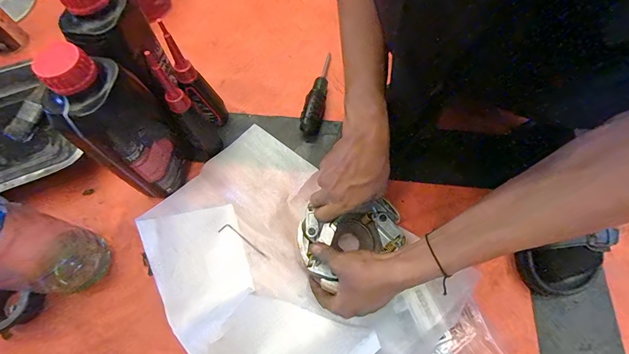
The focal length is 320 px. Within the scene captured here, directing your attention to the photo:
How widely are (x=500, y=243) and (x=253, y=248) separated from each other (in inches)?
11.85

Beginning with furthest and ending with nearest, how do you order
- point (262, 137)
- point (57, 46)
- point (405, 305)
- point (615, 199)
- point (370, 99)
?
1. point (57, 46)
2. point (262, 137)
3. point (405, 305)
4. point (370, 99)
5. point (615, 199)

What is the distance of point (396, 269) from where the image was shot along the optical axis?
1.021ft

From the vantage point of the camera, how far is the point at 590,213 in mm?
235

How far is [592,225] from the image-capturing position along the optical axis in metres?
0.236

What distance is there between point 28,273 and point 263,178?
325 millimetres

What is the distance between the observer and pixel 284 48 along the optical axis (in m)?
0.605

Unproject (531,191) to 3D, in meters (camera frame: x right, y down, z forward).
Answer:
(0.180, 0.012, 0.264)

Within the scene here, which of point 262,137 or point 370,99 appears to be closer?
point 370,99

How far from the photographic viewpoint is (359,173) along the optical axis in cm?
37.0

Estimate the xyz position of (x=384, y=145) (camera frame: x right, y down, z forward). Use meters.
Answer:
(0.080, -0.036, 0.360)

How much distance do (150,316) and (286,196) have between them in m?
0.240

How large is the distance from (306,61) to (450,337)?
48.5 cm

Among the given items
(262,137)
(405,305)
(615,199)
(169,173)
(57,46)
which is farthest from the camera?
(57,46)

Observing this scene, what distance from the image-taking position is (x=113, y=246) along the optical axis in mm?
450

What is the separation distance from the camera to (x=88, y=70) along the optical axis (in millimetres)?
294

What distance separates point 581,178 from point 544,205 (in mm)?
31

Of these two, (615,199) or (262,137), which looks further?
(262,137)

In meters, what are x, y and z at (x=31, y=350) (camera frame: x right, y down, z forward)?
(-0.358, 0.220, 0.402)

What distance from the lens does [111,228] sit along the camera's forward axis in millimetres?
468

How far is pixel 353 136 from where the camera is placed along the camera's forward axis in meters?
0.359

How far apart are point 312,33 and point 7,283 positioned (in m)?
0.594

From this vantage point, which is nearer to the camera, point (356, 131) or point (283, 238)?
point (356, 131)
